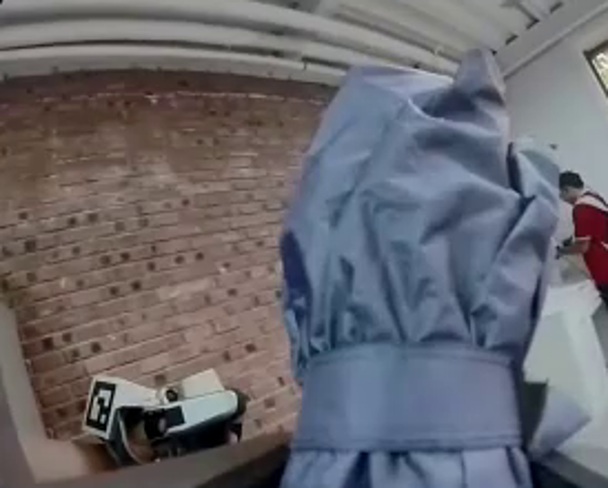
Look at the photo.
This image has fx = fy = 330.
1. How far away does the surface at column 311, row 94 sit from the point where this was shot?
2.06 meters
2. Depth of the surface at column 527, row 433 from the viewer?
0.06 meters
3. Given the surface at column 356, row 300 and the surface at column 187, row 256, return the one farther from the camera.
The surface at column 187, row 256
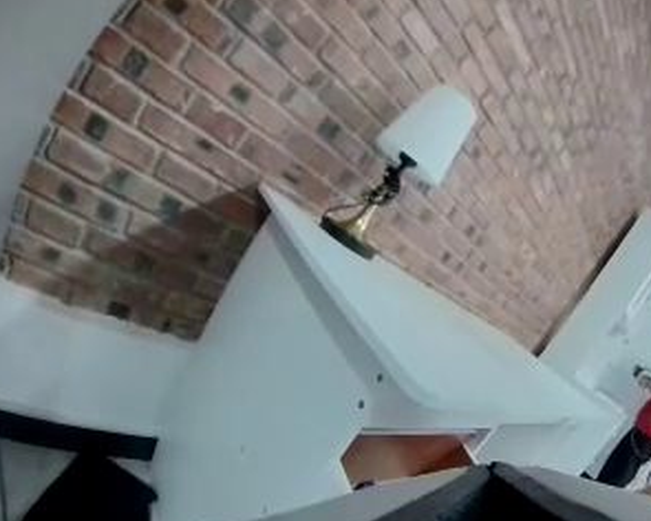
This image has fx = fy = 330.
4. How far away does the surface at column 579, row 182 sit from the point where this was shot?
1.13 meters
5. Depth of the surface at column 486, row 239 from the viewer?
1.08 meters
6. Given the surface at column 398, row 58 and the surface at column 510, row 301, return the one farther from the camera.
The surface at column 510, row 301
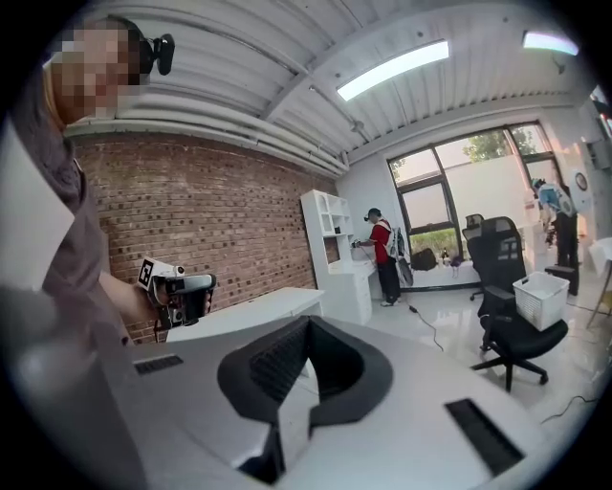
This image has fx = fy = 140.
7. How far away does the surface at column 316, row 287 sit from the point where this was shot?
2.14 meters
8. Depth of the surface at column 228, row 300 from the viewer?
1.23 meters
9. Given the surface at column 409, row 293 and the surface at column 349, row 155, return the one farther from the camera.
The surface at column 349, row 155
